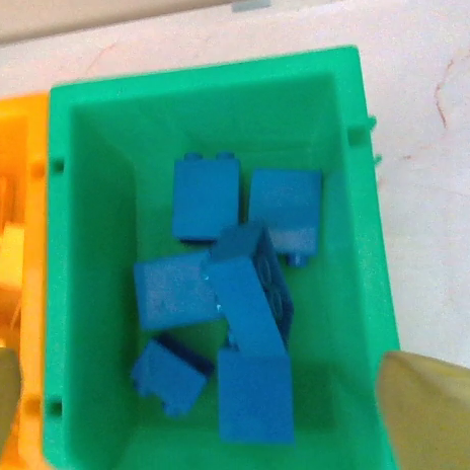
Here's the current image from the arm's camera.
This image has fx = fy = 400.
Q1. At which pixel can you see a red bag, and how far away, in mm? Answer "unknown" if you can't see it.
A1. unknown

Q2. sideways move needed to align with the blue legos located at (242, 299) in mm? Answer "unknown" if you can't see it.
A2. 17 mm to the right

